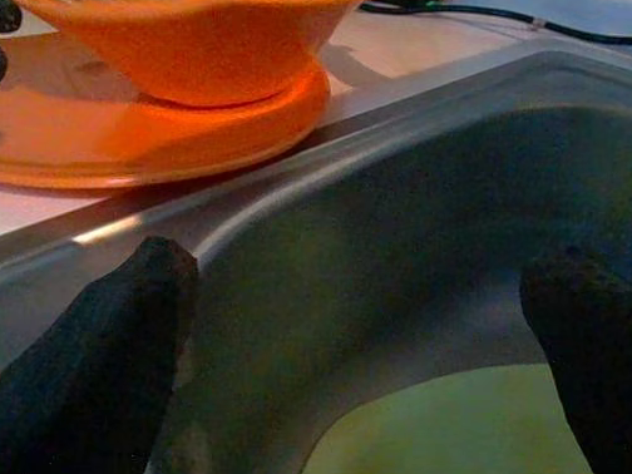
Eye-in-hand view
Question: Compute the depth of the spot at pixel [566, 72] in camera coordinates.
(a) 17.8 cm (b) 34.4 cm
Answer: (b) 34.4 cm

Question: In the actual world, the spot at pixel [611, 94] is how far from the spot at pixel [572, 339]?
(a) 13.9 cm (b) 30.3 cm
Answer: (b) 30.3 cm

Question: Find the depth of the spot at pixel [426, 39].
(a) 39.8 cm (b) 64.9 cm
Answer: (a) 39.8 cm

